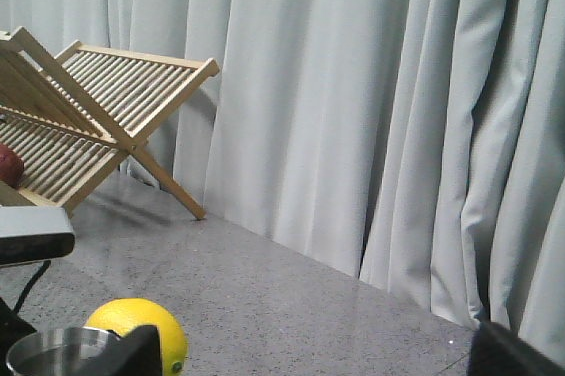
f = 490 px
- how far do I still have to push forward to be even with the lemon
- around 216 millimetres
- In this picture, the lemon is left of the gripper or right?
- left
